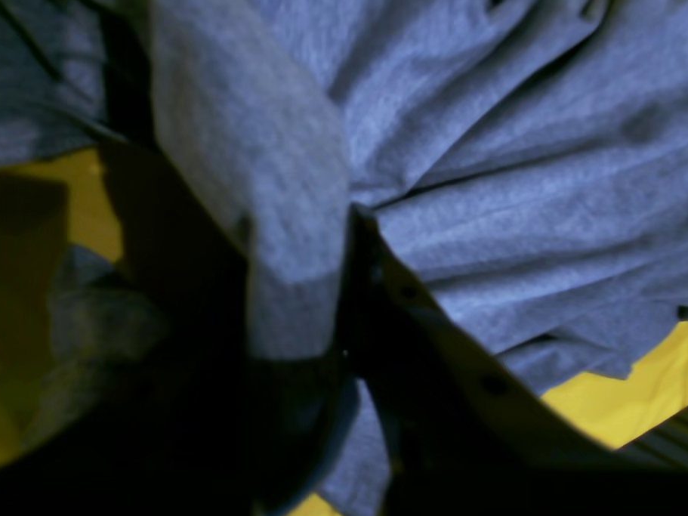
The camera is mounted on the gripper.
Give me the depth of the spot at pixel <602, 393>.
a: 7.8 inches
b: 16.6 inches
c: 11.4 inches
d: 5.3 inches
c
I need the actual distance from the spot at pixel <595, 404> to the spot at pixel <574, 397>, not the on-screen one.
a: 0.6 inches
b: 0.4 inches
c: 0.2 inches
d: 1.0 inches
d
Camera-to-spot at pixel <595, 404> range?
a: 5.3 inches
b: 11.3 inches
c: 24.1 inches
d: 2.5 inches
b
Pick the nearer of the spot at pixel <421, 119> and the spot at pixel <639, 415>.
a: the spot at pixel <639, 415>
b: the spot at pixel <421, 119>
b
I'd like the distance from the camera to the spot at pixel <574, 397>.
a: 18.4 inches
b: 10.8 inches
b
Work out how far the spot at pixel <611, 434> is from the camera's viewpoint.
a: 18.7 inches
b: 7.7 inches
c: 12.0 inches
c
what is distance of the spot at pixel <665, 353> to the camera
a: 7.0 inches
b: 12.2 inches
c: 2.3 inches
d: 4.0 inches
b
